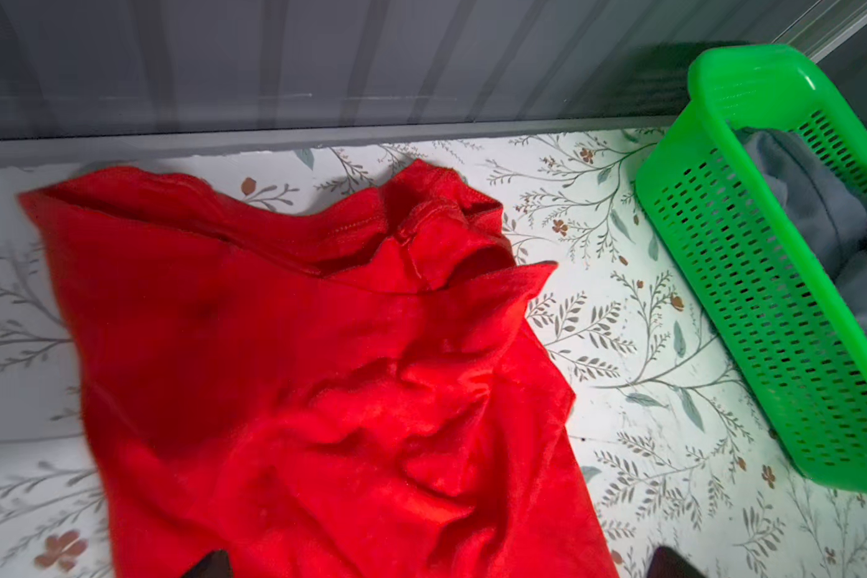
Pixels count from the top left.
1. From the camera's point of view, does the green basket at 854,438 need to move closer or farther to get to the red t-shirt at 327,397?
closer
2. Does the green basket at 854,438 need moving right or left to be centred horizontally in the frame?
left
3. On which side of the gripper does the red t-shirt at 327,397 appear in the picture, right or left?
left
